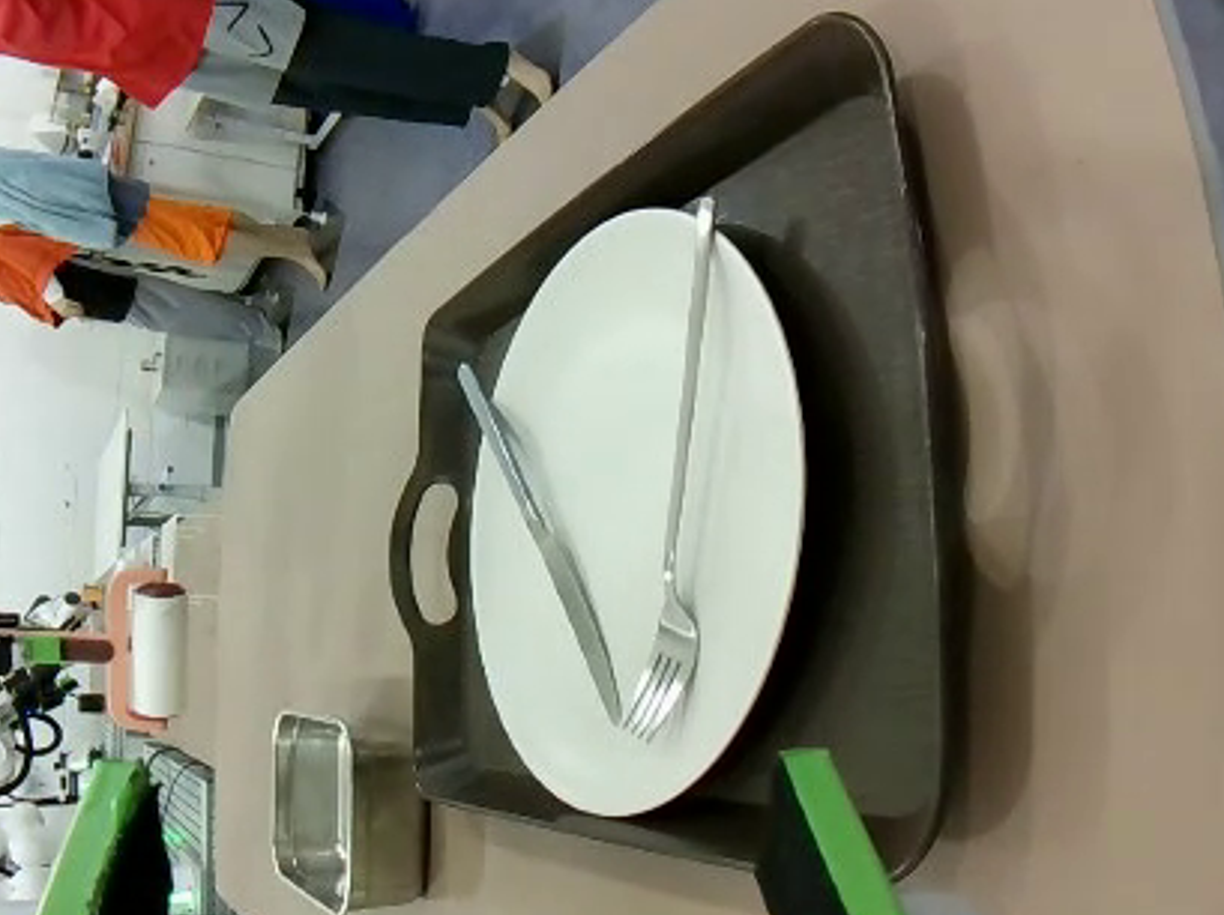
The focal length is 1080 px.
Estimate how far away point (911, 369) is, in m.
0.343
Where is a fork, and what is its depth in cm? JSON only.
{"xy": [674, 653], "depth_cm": 42.4}
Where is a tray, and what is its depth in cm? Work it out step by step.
Pixel: (800, 153)
Edge pixels: (676, 124), (676, 853)
Size in the image = 853 - 124 = 729 px
Real size ≈ 29.6 cm
Depth = focal length · real size / size in the image = 1080 · 29.6 / 729 = 43.9 cm
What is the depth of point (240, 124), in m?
4.081
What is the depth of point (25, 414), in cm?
450.3
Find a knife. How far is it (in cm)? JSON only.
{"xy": [561, 566], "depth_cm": 50.9}
